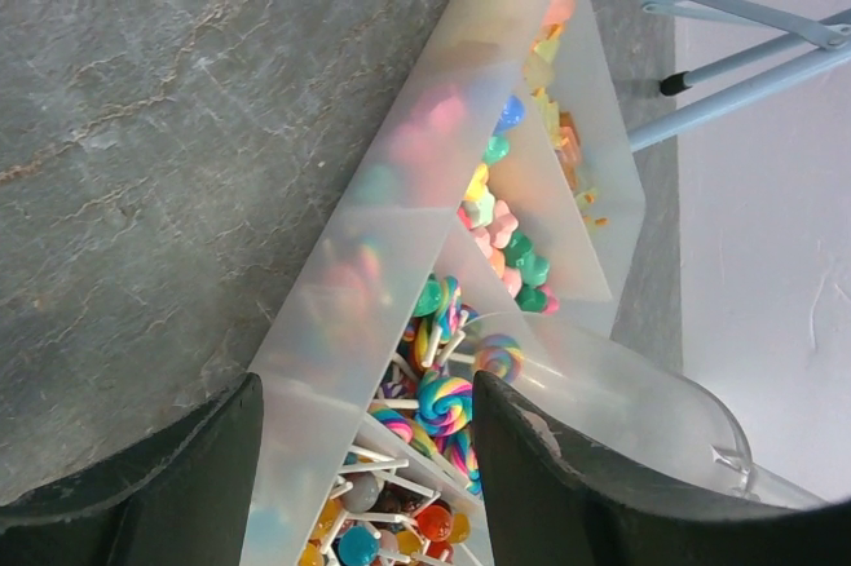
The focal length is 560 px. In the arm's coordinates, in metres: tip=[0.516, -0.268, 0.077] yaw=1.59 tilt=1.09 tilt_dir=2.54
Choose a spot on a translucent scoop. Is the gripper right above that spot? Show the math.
Translucent scoop: at (639, 407)
Going straight down, the gripper lands at: (232, 358)
Error right in the picture ≈ 0.119 m
Error up in the picture ≈ -0.024 m
Picture right, in the arm's axes = (cos(yaw), sin(yaw)) = (cos(1.59), sin(1.59)) = (-0.019, 1.000)
Picture up, in the arm's axes = (-sin(yaw), cos(yaw)) = (-1.000, -0.019)
Move = error right · picture right + error up · picture up = 0.119 · (-0.019, 1.000) + (-0.024) · (-1.000, -0.019) = (0.022, 0.119) m
Goal = tip + move = (0.516, -0.268) + (0.022, 0.119) = (0.538, -0.149) m
Distance to move = √(0.022² + 0.119²) = 0.121 m
Lined up (within 0.02 m)? 0.121 ≥ 0.02, so no
